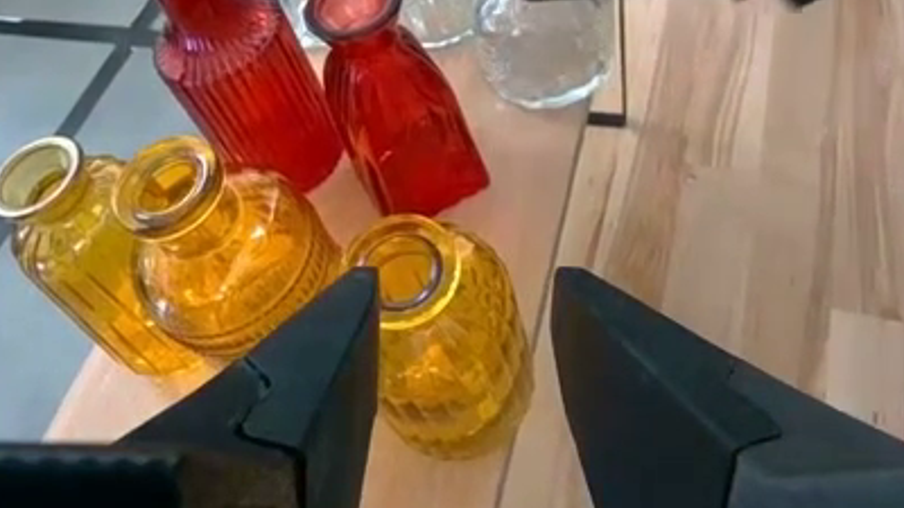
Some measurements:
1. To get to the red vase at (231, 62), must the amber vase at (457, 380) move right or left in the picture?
Left
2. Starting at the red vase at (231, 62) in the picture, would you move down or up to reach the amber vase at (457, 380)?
Down
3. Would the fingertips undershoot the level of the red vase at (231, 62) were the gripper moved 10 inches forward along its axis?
No
